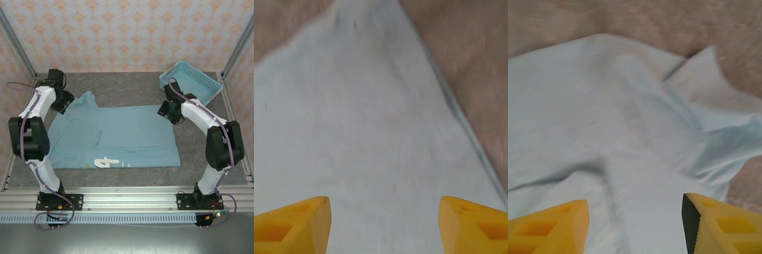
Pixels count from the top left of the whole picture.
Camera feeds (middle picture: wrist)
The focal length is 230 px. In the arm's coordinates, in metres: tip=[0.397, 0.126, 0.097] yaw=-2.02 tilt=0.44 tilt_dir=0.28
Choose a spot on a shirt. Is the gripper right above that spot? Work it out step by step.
Shirt: pixel (346, 128)
Where the gripper would land: (416, 154)
Offset right in the image ≈ -0.054 m
Offset up in the image ≈ 0.018 m
Image right, in the arm's axes = (cos(yaw), sin(yaw)) = (cos(-2.02), sin(-2.02)) = (-0.434, -0.901)
Image up, in the arm's axes = (-sin(yaw), cos(yaw)) = (0.901, -0.434)
Move = offset right · image right + offset up · image up = -0.054 · (-0.434, -0.901) + 0.018 · (0.901, -0.434) = (0.040, 0.041) m
Target = tip + move = (0.397, 0.126) + (0.040, 0.041) = (0.437, 0.167) m
Distance to move = √(0.040² + 0.041²) = 0.057 m
Lined up (within 0.02 m)? 0.057 ≥ 0.02, so no
